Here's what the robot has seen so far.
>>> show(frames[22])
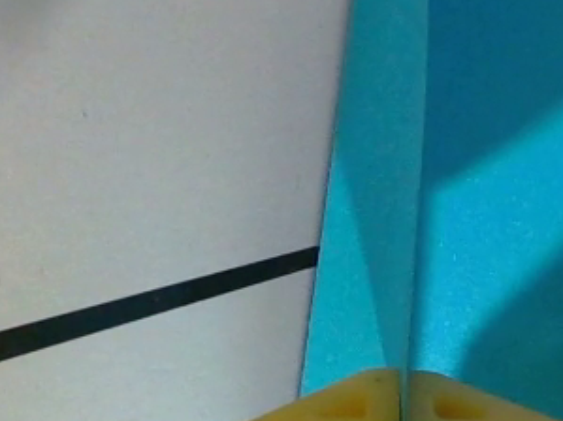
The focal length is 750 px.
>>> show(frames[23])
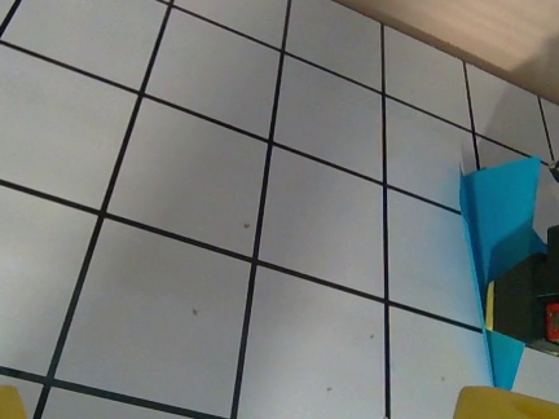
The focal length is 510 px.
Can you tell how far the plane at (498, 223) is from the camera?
approximately 39.4 centimeters
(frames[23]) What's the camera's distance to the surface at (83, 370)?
approximately 25.1 centimeters
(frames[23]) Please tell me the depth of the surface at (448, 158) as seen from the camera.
approximately 46.5 centimeters
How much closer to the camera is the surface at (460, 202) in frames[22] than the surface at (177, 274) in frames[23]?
17.9 centimeters
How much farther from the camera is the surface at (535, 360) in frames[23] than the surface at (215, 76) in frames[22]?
28.0 centimeters
